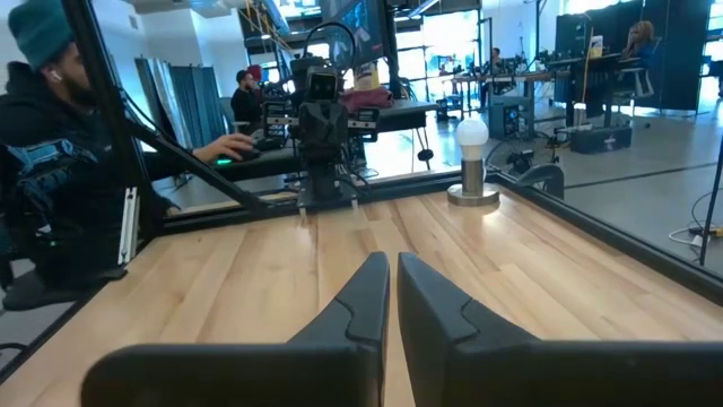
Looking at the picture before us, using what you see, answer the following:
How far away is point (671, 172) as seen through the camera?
9.596ft

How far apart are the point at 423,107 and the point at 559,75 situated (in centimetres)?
372.3

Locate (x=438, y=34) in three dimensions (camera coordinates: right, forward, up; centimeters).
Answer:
(96.4, 436.4, 204.8)

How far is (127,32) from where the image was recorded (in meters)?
4.70

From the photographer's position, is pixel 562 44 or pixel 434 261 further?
pixel 562 44

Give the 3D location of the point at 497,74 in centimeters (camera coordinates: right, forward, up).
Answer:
(166.8, 436.6, 157.7)

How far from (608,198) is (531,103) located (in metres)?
1.85

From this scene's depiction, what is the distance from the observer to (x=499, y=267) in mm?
465

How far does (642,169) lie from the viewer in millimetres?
3092

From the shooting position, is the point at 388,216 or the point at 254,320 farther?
the point at 388,216

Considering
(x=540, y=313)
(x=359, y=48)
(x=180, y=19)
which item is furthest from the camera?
(x=180, y=19)

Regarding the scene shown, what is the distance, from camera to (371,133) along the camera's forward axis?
2.021ft

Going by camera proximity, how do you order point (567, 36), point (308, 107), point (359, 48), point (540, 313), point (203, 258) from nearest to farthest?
point (540, 313) → point (308, 107) → point (203, 258) → point (359, 48) → point (567, 36)

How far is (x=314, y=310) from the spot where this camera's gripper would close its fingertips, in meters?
0.34

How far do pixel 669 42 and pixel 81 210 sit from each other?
534.4cm

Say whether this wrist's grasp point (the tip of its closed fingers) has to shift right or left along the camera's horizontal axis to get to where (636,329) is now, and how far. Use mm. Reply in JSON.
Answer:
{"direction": "right", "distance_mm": 247}

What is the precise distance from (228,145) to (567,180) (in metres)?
2.98

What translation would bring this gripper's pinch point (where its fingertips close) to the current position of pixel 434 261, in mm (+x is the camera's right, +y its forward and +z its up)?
(94, 393, -58)

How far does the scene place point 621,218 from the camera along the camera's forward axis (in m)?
2.34

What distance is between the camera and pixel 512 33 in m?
4.24

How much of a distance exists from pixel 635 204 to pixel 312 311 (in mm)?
2861

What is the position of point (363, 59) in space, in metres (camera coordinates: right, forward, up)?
(0.014, 1.072, 0.429)

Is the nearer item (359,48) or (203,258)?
(203,258)

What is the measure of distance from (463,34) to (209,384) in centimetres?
493.7

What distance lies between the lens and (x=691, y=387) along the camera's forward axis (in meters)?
0.04

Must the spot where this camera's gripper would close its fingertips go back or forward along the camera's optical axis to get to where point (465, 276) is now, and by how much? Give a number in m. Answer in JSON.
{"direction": "forward", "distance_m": 0.347}

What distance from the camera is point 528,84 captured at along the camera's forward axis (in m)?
4.16
